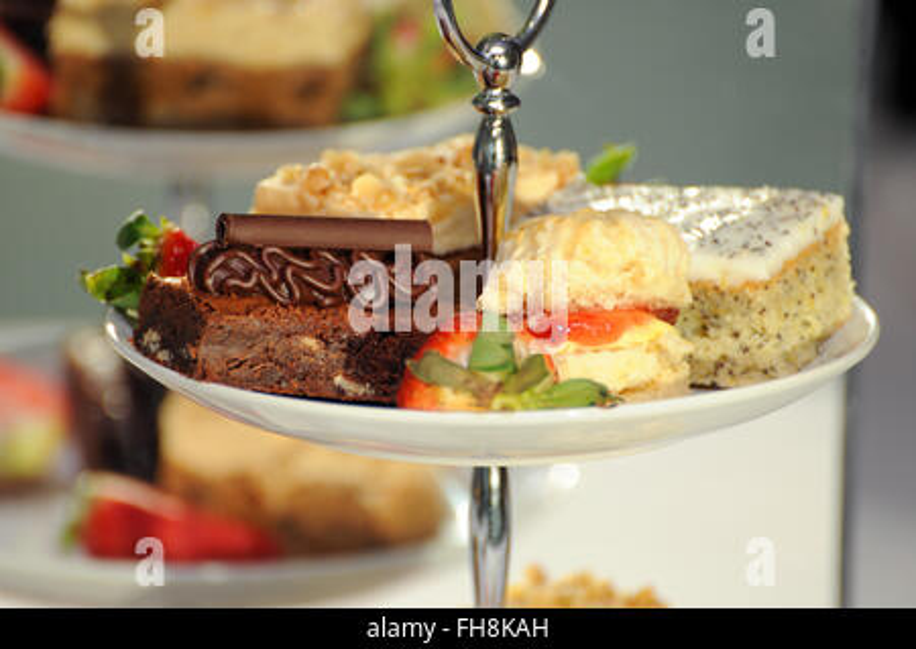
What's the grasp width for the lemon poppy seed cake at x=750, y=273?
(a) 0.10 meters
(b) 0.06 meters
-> (b) 0.06 meters
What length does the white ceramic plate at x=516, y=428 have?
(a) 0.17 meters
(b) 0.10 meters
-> (a) 0.17 meters
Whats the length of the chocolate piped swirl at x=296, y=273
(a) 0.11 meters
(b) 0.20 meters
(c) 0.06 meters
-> (c) 0.06 meters
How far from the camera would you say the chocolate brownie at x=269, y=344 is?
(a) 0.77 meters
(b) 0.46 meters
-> (b) 0.46 meters
